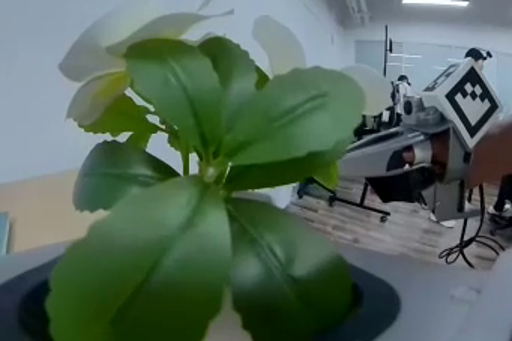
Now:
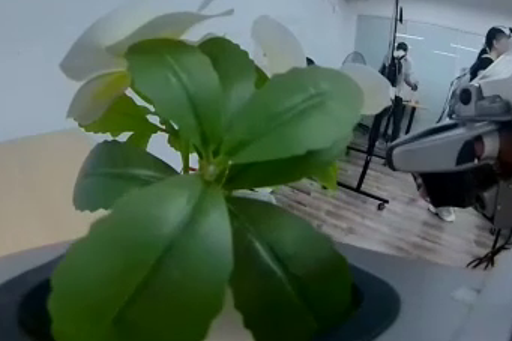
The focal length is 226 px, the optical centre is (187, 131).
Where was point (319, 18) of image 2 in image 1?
[318, 49]
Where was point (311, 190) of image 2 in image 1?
[318, 207]
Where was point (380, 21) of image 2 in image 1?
[376, 45]
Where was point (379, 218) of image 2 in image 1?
[382, 229]
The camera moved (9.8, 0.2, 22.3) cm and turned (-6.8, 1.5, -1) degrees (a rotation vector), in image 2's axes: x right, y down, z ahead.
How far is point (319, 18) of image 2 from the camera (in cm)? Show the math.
In image 1: (318, 49)
Lens distortion: too large to triangulate
Depth by eye ≈ 257.4 cm
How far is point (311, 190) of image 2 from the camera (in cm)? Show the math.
In image 1: (318, 207)
Lens distortion: too large to triangulate
Depth by eye ≈ 185.5 cm
